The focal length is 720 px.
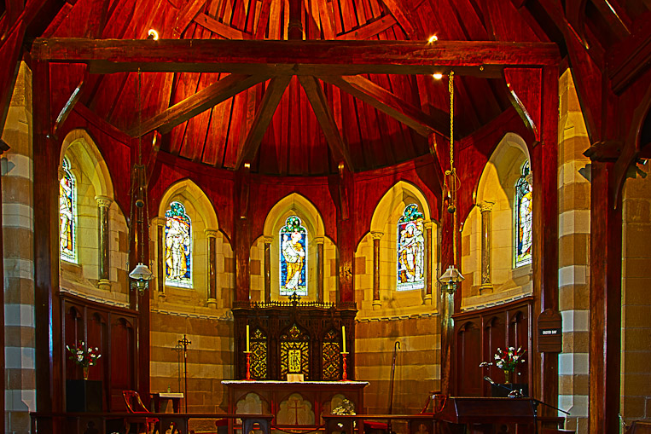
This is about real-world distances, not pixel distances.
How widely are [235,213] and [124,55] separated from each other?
5.88 m

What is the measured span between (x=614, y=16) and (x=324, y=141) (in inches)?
311

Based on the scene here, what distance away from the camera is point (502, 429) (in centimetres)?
1014

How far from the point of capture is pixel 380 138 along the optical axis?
47.8 ft

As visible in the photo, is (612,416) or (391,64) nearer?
(612,416)

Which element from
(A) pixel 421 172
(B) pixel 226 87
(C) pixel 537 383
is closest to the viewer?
(C) pixel 537 383

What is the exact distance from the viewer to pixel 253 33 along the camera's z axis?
45.0 feet

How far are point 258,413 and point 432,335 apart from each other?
3.48m

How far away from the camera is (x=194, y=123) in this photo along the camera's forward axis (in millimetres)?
14102

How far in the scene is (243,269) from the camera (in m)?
14.6

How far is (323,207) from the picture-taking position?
15176 millimetres

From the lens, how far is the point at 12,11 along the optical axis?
816 centimetres

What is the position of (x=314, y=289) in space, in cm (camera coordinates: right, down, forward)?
(-24, 154, 1518)

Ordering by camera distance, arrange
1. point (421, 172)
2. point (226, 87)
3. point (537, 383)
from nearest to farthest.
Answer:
point (537, 383)
point (226, 87)
point (421, 172)

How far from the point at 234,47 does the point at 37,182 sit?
10.1 feet

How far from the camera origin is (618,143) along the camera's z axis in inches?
314

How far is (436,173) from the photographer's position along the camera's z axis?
13.5 metres

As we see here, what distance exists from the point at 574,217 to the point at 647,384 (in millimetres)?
2086

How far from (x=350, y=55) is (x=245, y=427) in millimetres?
4966

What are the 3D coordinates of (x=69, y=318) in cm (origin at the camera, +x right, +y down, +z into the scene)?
(-372, 148, 1036)

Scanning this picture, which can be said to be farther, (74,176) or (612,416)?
(74,176)

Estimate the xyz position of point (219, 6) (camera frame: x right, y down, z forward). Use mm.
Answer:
(-1914, -3806, 13077)

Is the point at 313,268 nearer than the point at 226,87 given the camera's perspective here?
No
